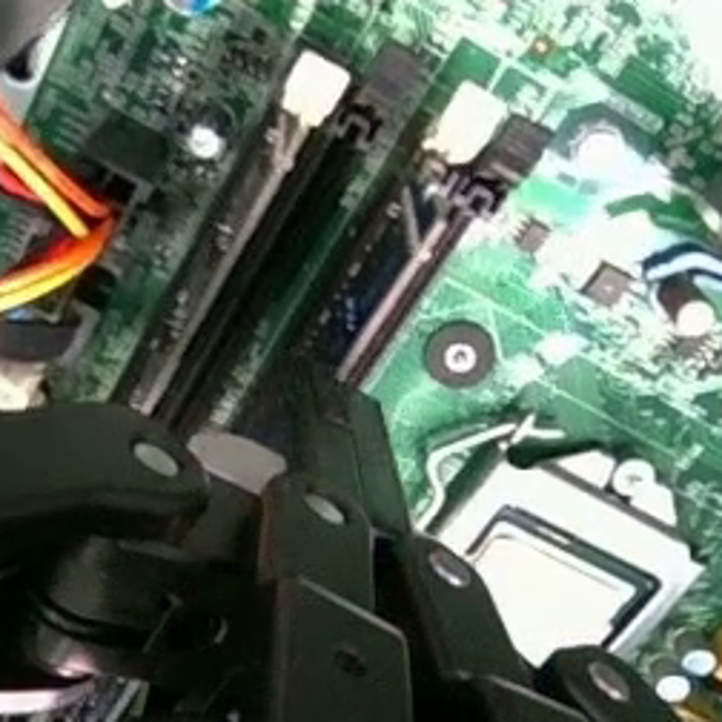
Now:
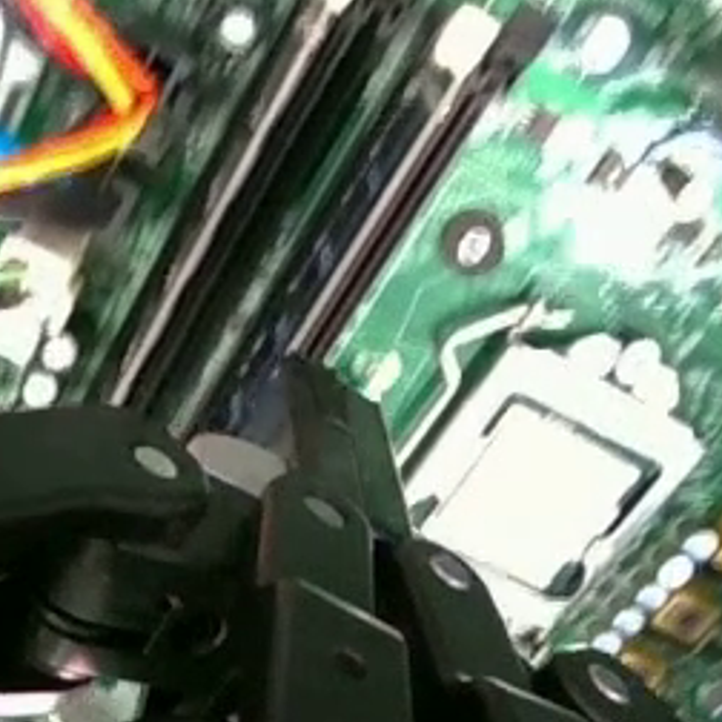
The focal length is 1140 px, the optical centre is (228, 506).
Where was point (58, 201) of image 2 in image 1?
[8, 342]
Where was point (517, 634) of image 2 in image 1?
out of view
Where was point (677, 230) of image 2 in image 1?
[676, 344]
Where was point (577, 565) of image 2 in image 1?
hidden
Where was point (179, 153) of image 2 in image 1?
[146, 263]
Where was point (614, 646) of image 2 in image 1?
out of view
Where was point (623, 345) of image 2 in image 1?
[618, 458]
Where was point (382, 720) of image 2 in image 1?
on the gripper
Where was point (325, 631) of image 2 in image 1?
on the gripper
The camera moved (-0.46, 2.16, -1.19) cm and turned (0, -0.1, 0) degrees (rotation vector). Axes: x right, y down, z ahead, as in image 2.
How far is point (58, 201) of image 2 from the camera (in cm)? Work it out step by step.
In image 1: (8, 342)
Lens distortion: small
With the camera's turn undone = (8, 342) rotated by (0, 0.1, 0) degrees = (10, 342)
Disparity in y = 342 - 201 = 141 px
Pixels from centre = 342 - 506 = -164 px
Depth = (focal length * move down - pixels from centre * move ahead) / disparity = (1140 * 2.16 - (-164) * (-1.19)) / 141 = (2462.4 - 195.16) / 141 = 2267.24 / 141 = 16.1 cm
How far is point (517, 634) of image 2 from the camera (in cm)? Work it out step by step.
In image 1: out of view, so can't triangulate
Depth ~ 24.2 cm
